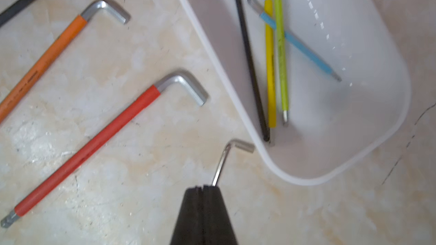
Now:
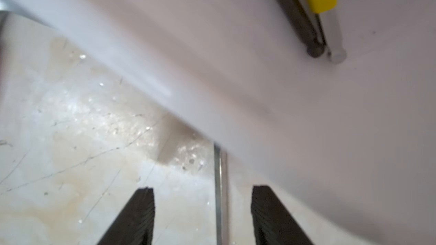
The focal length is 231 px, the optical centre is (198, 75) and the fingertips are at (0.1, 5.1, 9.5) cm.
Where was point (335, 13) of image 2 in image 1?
[274, 130]
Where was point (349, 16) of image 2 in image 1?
[279, 132]
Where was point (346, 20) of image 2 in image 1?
[277, 133]
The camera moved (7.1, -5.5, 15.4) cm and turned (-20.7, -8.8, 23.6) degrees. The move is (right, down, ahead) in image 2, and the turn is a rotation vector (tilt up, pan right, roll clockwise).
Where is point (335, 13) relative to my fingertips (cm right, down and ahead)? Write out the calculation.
Same point in image 1: (274, 130)
Lens distortion: small, but non-square pixels can throw off triangulation
Depth by eye ~ 9.2 cm
Right of the camera ~ 5.5 cm
Down from the camera ~ -2.3 cm
From the fingertips = (right, down, depth) - fingertips = (5.5, -2.3, 9.2) - (0.1, 5.1, 9.5) = (5.4, -7.4, -0.3) cm
Between the fingers? no
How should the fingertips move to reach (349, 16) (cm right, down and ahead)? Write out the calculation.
Same point in image 1: (279, 132)
Lens distortion: small
Corrected for the turn = (279, 132) rotated by (20.7, 8.8, -23.6) degrees = (321, 3)
Shift in x = 321 - 349 = -28 px
Pixels from centre = 321 - 198 = 123 px
Depth = (focal length * move right - pixels from centre * move ahead) / shift = (231 * 7.1 - 123 * 15.4) / (-28) = (1640.1 - 1894.2) / (-28) = -254.1 / (-28) = 9.1 cm
Right of the camera ~ 5.9 cm
Down from the camera ~ -2.1 cm
From the fingertips = (right, down, depth) - fingertips = (5.9, -2.1, 9.1) - (0.1, 5.1, 9.5) = (5.8, -7.2, -0.4) cm
Between the fingers? no
